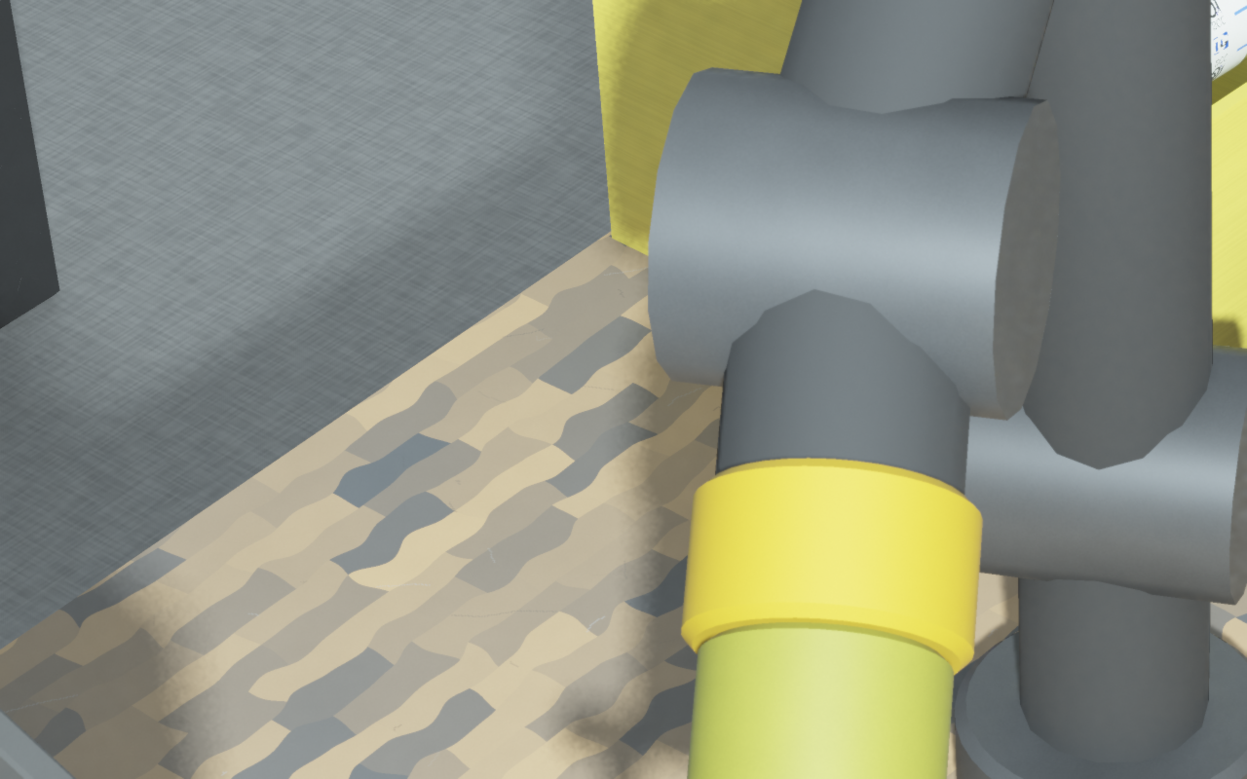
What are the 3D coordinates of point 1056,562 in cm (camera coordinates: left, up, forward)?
(-13.9, -5.5, 136.4)

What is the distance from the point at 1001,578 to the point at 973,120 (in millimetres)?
510

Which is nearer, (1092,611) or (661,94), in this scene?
(1092,611)

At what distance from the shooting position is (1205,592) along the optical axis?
135.9 cm

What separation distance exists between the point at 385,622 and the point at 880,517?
544 millimetres

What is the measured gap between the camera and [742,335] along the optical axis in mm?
1075

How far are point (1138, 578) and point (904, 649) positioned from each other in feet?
1.10

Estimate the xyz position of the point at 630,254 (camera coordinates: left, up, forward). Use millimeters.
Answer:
(-3, 55, 1745)

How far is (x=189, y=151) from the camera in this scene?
140.99 inches

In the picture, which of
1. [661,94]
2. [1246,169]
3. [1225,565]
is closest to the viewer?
[1225,565]

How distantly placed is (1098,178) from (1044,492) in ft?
0.42

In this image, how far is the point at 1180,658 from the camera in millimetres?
1398

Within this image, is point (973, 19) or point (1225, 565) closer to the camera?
point (973, 19)

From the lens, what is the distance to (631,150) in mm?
1717

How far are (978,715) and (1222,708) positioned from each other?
8.2cm

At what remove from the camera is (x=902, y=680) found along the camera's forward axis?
1034 millimetres

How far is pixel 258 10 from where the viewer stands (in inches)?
148.23

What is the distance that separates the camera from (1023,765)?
141.7cm

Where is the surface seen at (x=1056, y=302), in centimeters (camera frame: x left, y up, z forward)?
(-13.3, 2.7, 130.4)

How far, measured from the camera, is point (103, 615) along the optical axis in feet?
5.16

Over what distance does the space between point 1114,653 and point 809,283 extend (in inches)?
14.31

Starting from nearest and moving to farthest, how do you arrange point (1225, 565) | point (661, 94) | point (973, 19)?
point (973, 19) < point (1225, 565) < point (661, 94)
